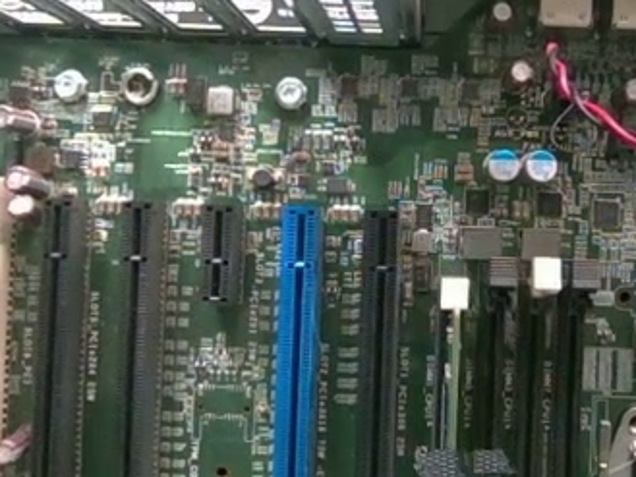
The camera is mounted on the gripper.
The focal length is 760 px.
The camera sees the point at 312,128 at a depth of 203 mm.
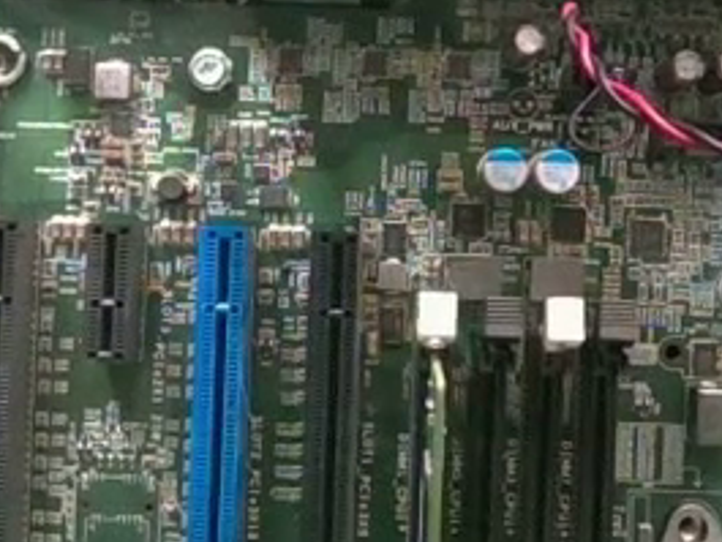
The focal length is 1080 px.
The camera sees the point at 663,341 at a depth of 203 mm.
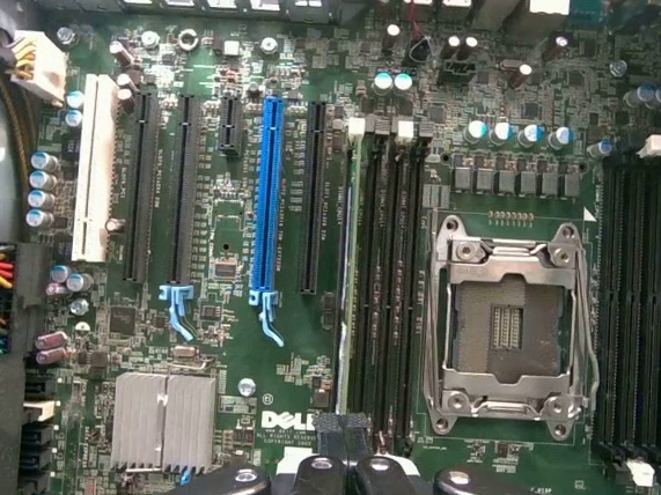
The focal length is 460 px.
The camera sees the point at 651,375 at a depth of 219 mm.
